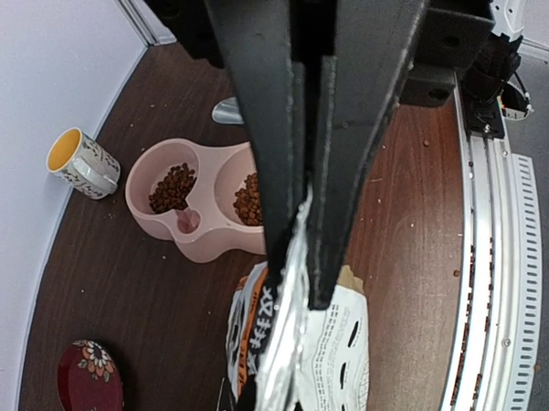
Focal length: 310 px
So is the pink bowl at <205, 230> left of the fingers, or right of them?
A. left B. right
A. left
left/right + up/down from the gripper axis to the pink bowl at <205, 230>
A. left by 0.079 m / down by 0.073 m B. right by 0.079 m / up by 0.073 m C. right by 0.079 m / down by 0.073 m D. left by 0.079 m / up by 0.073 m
A. left by 0.079 m / down by 0.073 m
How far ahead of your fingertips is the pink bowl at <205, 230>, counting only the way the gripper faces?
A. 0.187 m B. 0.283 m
B. 0.283 m
